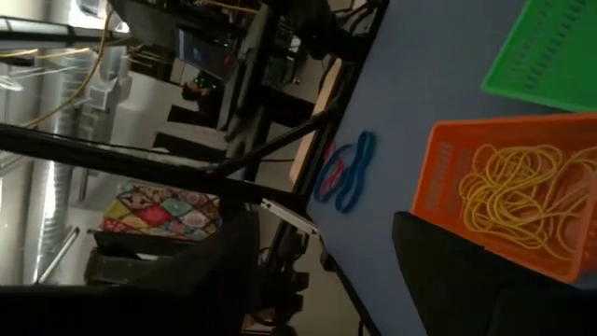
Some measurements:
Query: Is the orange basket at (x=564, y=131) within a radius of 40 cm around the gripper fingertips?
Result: Yes
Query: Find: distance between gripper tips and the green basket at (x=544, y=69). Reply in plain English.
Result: Straight-line range from the fingertips to the green basket at (x=544, y=69): 0.296 m.
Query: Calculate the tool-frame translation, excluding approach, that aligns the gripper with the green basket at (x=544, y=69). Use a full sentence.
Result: The alignment correction needed for the green basket at (x=544, y=69) in the gripper frame is 0.214 m to the right and 0.045 m up.
